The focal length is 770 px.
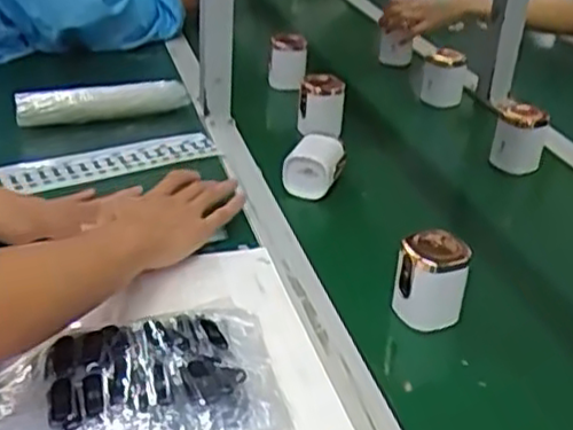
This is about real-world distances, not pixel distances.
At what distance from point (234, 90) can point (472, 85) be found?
1.237ft

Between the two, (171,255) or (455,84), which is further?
(455,84)

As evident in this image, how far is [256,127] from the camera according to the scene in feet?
3.631

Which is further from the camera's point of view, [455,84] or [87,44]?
[87,44]

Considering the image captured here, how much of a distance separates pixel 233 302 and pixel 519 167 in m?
0.466

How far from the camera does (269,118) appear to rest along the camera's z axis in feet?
4.017

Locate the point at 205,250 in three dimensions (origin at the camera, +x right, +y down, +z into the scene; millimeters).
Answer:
(-80, 35, 757)

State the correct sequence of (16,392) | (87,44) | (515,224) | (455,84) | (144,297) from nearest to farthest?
(16,392)
(144,297)
(515,224)
(455,84)
(87,44)

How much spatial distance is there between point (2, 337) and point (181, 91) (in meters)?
0.626

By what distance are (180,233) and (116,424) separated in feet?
0.810

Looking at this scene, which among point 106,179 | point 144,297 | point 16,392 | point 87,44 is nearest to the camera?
point 16,392

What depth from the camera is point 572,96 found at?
5.272 feet

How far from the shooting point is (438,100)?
116.3 cm

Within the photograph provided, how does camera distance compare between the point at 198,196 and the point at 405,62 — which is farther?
the point at 405,62

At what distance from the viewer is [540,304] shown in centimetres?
79.5

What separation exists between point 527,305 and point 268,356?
1.049 ft

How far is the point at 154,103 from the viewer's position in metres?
1.055

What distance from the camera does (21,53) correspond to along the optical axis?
125.7 centimetres

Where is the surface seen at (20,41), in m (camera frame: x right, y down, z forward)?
(-0.434, -0.282, 1.237)

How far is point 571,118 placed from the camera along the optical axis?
1636 mm

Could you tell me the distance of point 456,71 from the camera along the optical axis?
1.144m

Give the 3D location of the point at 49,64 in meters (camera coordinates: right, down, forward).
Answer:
(-0.408, -0.259, 1.311)

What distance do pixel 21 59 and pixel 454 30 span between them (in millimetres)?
797
